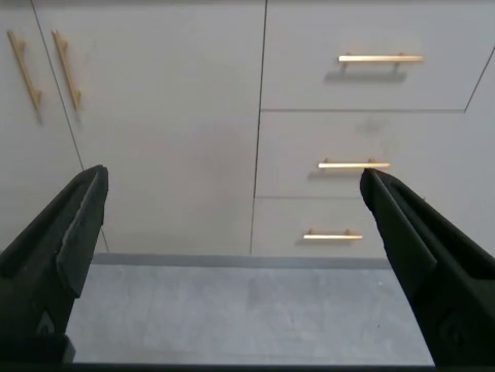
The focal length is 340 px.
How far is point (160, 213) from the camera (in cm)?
80.3
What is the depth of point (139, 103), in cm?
63.7
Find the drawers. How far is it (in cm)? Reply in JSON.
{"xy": [378, 93], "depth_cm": 60.0}
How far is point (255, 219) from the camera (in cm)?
79.2
